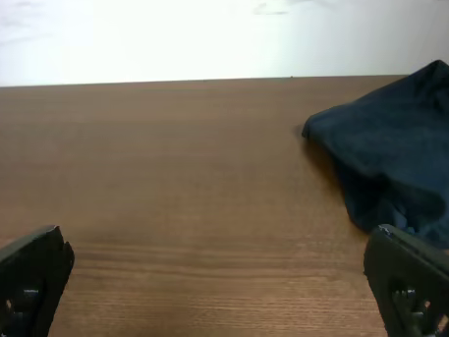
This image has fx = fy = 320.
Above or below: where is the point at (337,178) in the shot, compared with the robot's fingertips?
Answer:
Above.
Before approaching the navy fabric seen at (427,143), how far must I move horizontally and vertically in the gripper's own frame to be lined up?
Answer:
200 millimetres to the right, 41 millimetres down.
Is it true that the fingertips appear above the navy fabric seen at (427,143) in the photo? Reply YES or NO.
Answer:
NO.
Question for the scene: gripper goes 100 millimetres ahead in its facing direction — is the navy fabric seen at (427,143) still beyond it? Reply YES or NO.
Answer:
YES.
